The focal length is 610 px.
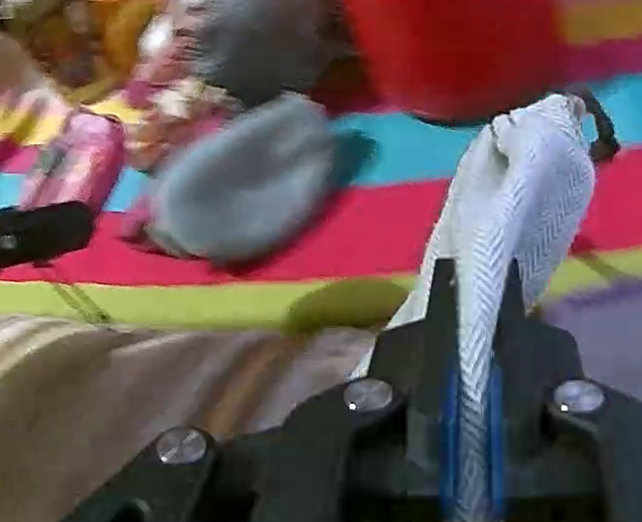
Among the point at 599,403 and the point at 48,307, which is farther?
the point at 48,307

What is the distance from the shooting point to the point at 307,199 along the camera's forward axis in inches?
14.69

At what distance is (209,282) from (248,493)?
31.7 cm

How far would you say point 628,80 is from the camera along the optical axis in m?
0.334

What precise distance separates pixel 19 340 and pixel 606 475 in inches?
13.20

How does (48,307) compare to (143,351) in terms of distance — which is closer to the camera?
(143,351)

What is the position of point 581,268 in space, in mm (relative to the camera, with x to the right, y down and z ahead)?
(126, 7, 283)

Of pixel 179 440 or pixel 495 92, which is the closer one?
pixel 179 440

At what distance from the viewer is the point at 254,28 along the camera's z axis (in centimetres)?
37.6

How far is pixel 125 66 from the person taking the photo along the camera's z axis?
57.7 cm

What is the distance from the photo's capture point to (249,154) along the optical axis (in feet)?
1.205

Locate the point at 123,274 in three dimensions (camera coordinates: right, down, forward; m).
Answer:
(-0.143, 0.015, 0.430)

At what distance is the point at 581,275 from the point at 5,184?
1.842ft

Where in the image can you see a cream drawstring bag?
(532,182)

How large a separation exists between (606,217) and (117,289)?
0.323 meters

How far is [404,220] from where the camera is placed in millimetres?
350

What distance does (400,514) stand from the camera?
7.7 cm

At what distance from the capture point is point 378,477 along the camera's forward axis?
3.09 inches
